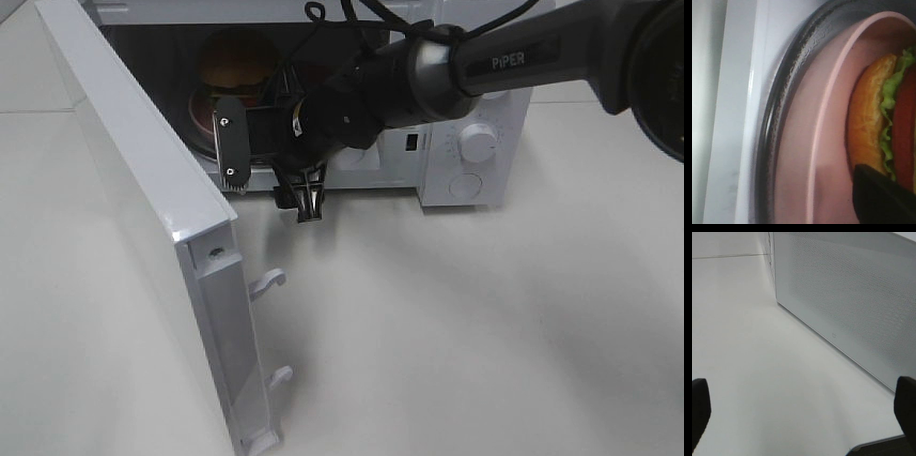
the round pink plate near (808, 158) lateral offset from jaws ... right by 1.6 cm
tip-to-glossy orange-tan burger near (893, 115) offset ... right by 7.5 cm; up by 1.7 cm; forward by 4.4 cm
required vertical fingertip shift to the round pink plate near (808, 158), wrist frame ... up by 2.0 cm
